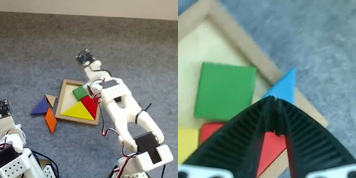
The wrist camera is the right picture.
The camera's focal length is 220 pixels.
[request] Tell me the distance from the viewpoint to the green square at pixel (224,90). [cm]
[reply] 14.3
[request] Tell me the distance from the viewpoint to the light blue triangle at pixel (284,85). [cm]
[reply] 14.0
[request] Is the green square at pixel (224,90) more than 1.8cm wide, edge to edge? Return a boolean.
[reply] True
